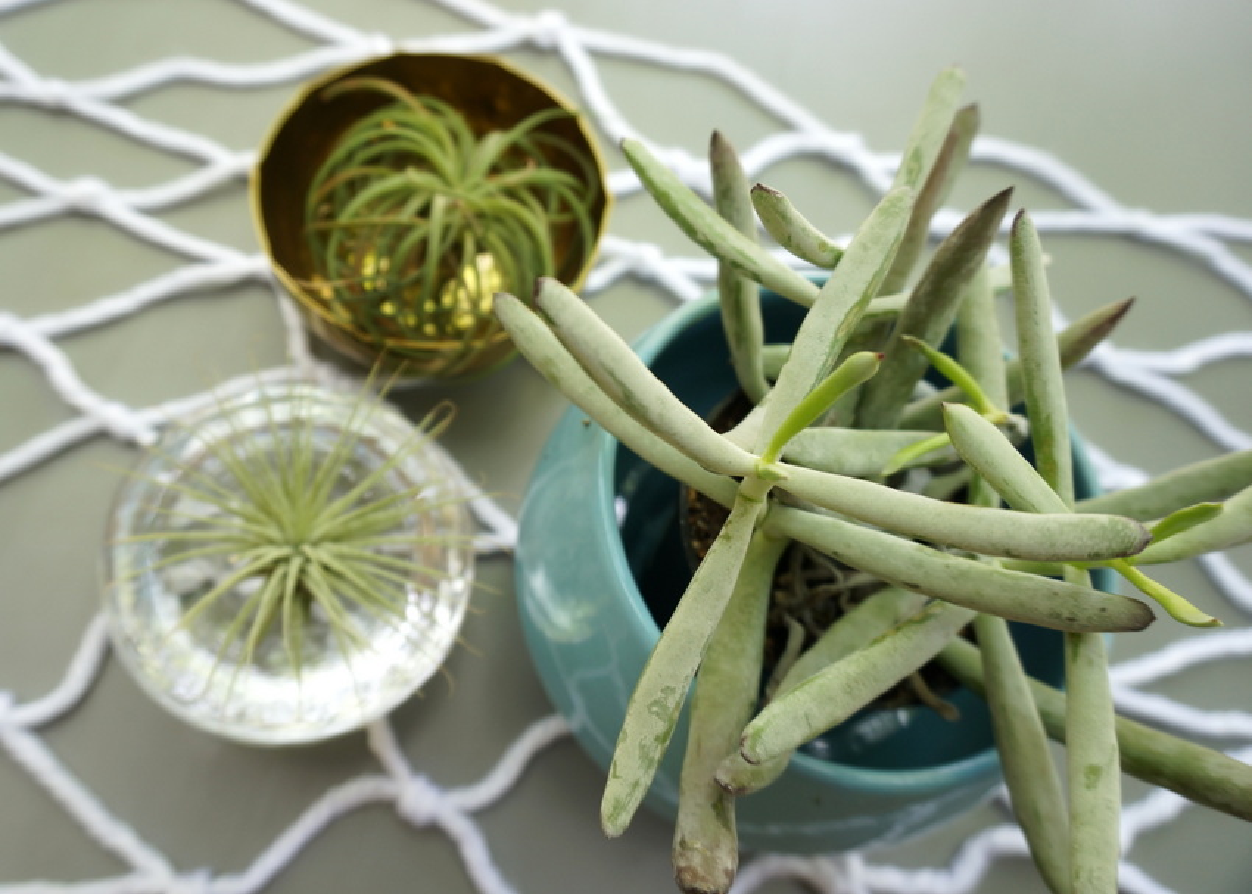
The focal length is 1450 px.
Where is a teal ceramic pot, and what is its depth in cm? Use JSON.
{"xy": [617, 628], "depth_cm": 32.2}
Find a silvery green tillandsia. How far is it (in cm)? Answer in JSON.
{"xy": [295, 528], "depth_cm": 40.1}
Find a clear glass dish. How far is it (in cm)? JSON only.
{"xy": [321, 654], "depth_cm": 42.4}
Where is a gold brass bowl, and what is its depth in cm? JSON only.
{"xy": [324, 130], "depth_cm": 47.6}
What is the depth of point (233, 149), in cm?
49.2
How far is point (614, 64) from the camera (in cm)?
51.6
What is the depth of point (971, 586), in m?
0.270
